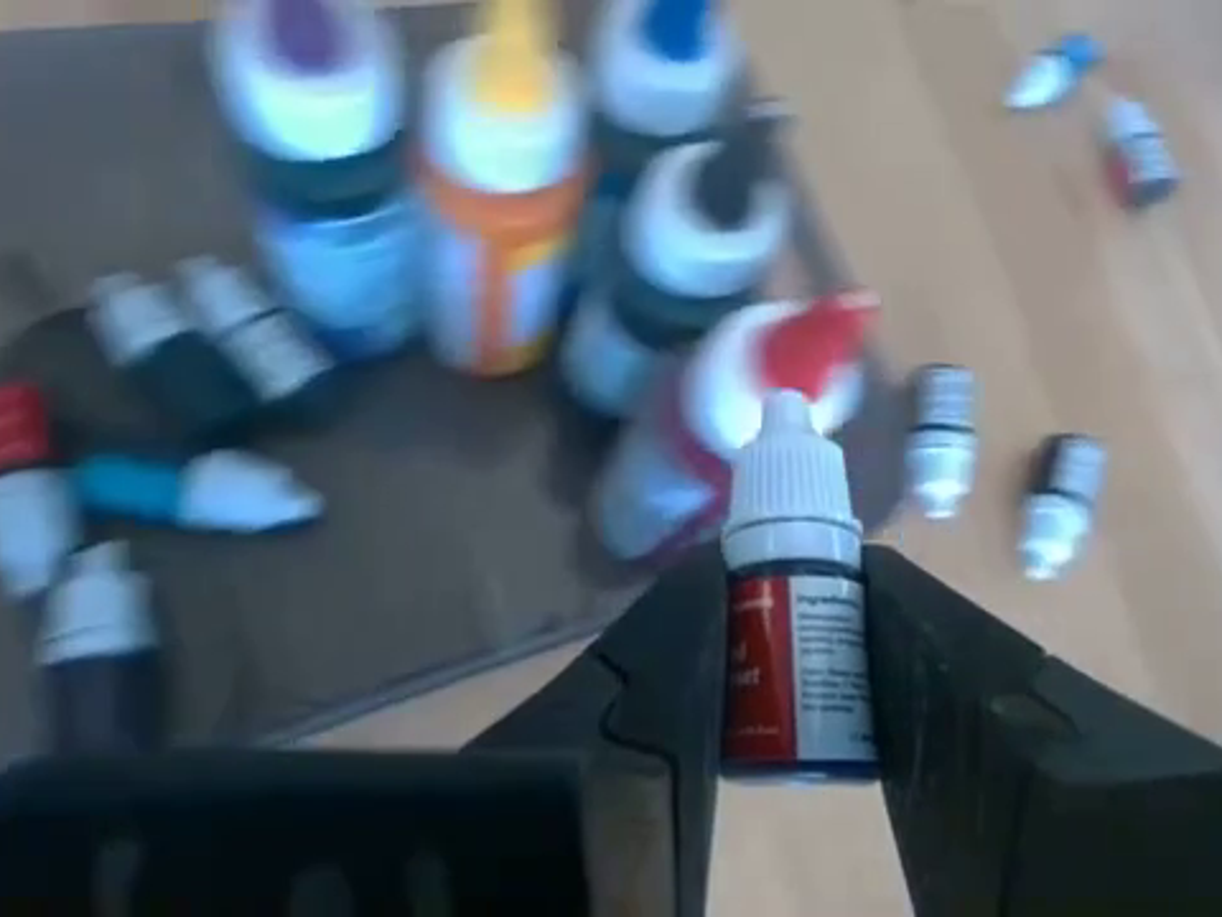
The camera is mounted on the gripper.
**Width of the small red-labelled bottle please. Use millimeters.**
15 mm.

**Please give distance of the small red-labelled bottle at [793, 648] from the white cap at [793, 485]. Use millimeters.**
21 mm.

